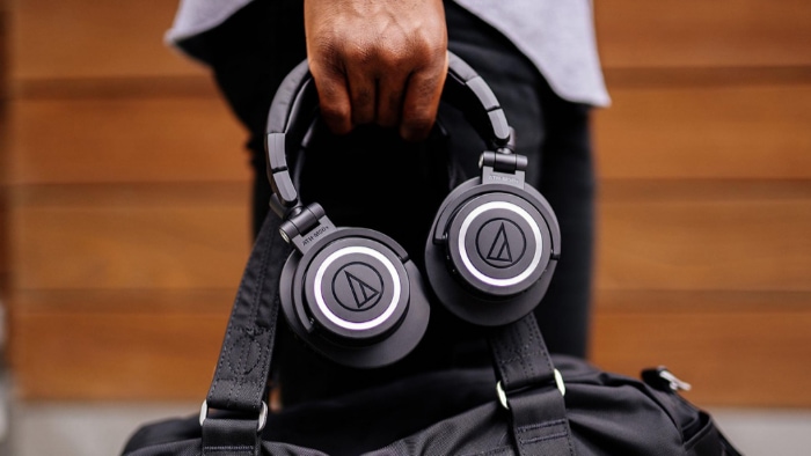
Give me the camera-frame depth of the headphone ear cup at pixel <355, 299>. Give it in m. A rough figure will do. around 0.64 meters
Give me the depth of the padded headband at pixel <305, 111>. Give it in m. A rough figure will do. around 0.71 meters
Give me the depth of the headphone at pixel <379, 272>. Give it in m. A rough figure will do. around 0.65 meters
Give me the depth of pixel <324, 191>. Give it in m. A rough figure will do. around 0.76 meters
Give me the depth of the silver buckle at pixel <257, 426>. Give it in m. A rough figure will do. around 0.66 meters
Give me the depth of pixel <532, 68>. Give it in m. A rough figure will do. around 0.76 meters
